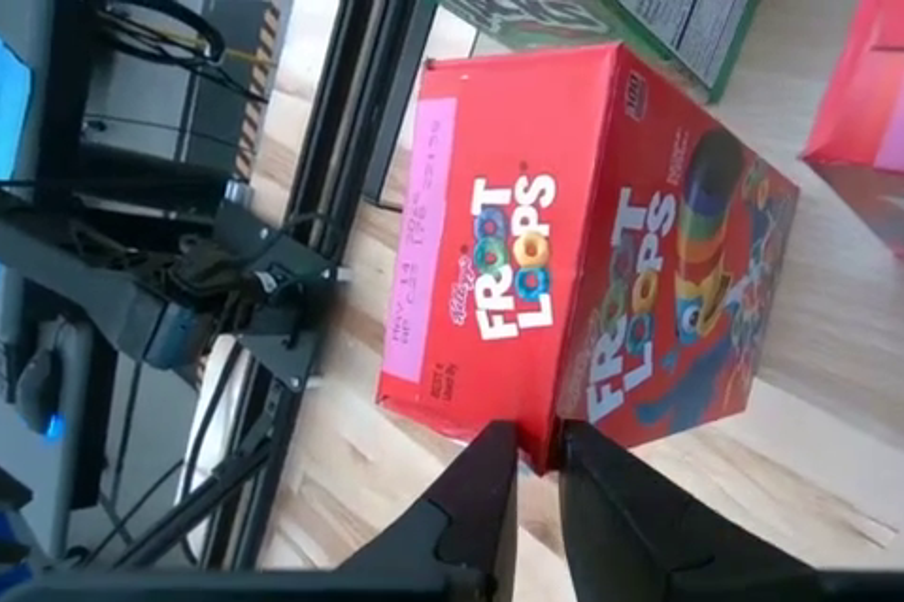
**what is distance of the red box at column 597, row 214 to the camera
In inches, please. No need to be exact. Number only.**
4

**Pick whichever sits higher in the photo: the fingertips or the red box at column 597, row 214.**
the red box at column 597, row 214

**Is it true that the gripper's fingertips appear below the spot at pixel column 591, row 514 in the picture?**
no

